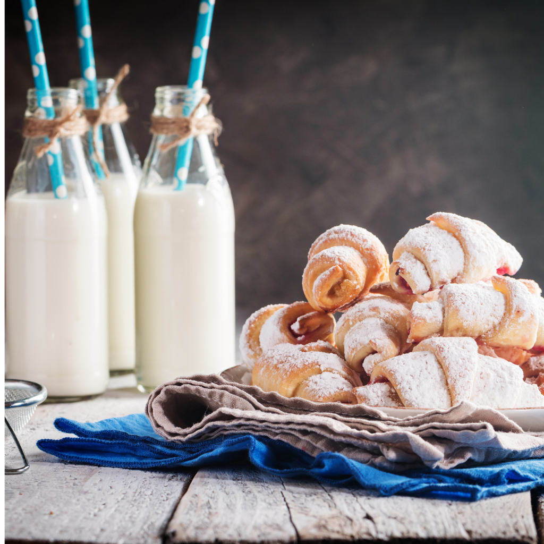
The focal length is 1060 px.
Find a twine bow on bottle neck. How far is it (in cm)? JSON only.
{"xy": [107, 115], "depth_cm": 80.4}
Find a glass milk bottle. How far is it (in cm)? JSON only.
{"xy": [55, 269], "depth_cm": 72.2}
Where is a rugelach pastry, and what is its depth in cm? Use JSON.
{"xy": [450, 255], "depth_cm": 61.8}
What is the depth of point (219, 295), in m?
0.755
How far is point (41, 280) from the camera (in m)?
0.721
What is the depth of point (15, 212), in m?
0.721
